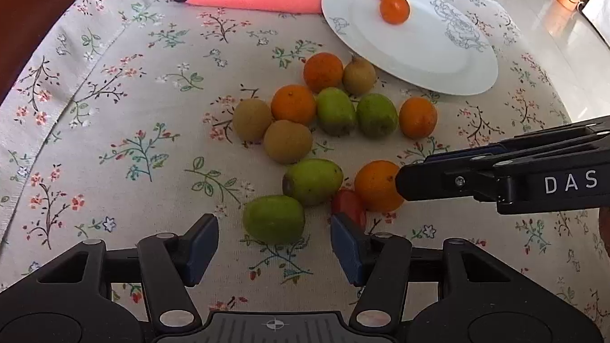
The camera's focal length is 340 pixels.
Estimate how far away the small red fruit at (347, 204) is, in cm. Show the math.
True size ~ 2.2 cm
Endpoints: (334, 197), (365, 215)
Size in the image = sqrt((365 - 334)**2 + (215 - 197)**2) = 36 px
Depth = focal length * true size / size in the image = 340 * 2.2 / 36 = 20.8 cm
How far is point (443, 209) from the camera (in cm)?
21.1
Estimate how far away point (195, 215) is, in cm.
19.6
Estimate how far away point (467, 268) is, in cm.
8.1
